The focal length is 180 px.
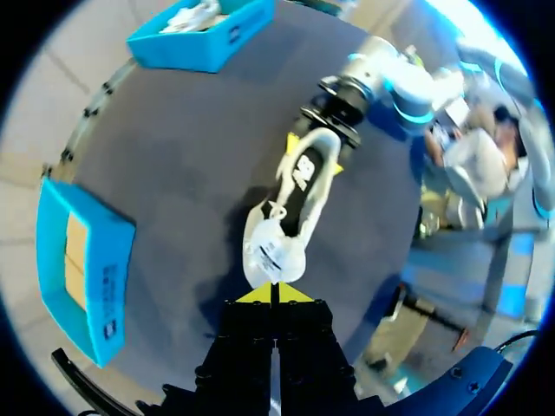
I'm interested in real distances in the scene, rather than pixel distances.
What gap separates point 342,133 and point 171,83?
17.27 inches

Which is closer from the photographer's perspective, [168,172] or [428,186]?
[168,172]

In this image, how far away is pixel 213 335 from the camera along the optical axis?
320 millimetres

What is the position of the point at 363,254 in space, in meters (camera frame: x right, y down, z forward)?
(0.196, 0.095, 0.371)

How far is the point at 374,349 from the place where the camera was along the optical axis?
1164 mm

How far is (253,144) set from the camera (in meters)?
0.352

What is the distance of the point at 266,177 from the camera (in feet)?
1.154

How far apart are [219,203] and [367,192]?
318mm

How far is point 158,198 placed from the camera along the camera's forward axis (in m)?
0.320

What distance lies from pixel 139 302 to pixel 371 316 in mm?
570

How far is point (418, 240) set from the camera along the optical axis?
0.664 metres

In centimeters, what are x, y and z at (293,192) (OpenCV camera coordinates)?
(3.1, -3.4, 32.0)

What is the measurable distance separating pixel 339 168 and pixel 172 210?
0.334 metres

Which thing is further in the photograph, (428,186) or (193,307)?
(428,186)

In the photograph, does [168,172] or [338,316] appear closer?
[168,172]

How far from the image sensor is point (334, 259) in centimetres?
36.1

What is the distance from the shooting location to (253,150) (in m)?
0.351
